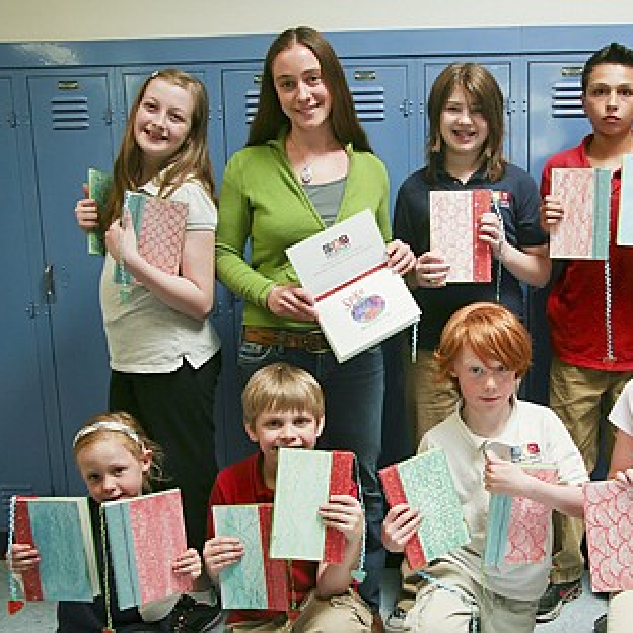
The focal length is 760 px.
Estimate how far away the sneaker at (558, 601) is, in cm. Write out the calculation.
Edges: (535, 621), (580, 580)
Actual size parallel to the image plane ≈ 21.2 cm
Size in pixels = √((580 − 535)² + (621 − 580)²) = 61 px
Distance from the camera = focal length × actual size ÷ size in pixels = 760 × 21.2 ÷ 61 = 264.1 cm
